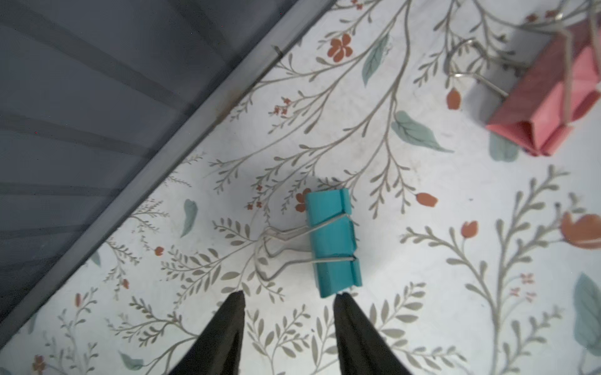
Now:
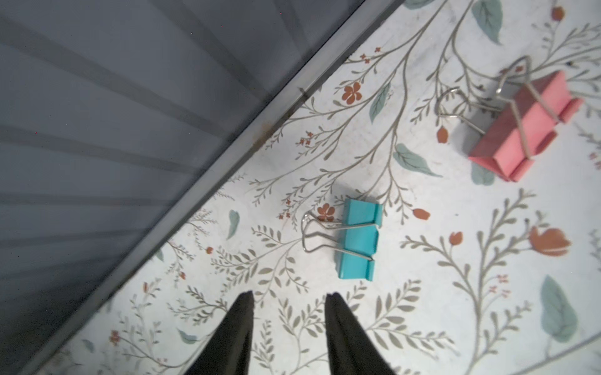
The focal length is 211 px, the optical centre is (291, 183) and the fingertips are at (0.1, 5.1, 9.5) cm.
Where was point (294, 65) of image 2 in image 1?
[268, 17]
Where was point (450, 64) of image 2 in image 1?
[464, 9]
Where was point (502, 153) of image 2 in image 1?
[540, 115]
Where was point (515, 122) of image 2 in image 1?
[564, 70]
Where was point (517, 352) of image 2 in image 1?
[544, 370]
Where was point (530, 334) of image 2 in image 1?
[560, 347]
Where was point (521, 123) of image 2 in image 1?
[570, 72]
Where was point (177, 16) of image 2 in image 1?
out of view
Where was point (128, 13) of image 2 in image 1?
out of view
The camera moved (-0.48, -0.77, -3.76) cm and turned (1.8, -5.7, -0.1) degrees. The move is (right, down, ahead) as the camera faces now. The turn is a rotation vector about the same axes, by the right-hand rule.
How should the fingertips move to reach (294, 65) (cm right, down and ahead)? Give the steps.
Match in image 1: (268, 17)
Lens distortion: small
Without the rotation = (268, 17) rotated by (-1.8, 5.7, 0.1) degrees = (290, 28)
Shift in y = 28 - 65 = -37 px
Pixels from centre = 28 - 183 = -155 px
Depth = (focal length × move down - pixels from centre × move ahead) / shift = (211 × (-0.77) - (-155) × (-3.76)) / (-37) = (-162.47 - 582.8) / (-37) = -745.27 / (-37) = 20.1 cm
Right of the camera ≈ 0.3 cm
Down from the camera ≈ -10.5 cm
Offset = (right, down, depth) - fingertips = (0.3, -10.5, 20.1) - (0.1, 5.1, 9.5) = (0.2, -15.6, 10.6) cm
Would closing now pinch that exact spot? no
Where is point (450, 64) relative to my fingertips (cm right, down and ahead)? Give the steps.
Match in image 1: (464, 9)
Lens distortion: small
Without the rotation = (464, 9) rotated by (-1.8, 5.7, 0.1) degrees = (497, 5)
Shift in y = 5 - 64 = -59 px
Pixels from centre = 5 - 183 = -178 px
Depth = (focal length × move down - pixels from centre × move ahead) / shift = (211 × (-0.77) - (-178) × (-3.76)) / (-59) = (-162.47 - 669.28) / (-59) = -831.75 / (-59) = 14.1 cm
Right of the camera ≈ 10.7 cm
Down from the camera ≈ -7.4 cm
Offset = (right, down, depth) - fingertips = (10.7, -7.4, 14.1) - (0.1, 5.1, 9.5) = (10.6, -12.5, 4.6) cm
Would closing now pinch that exact spot? no
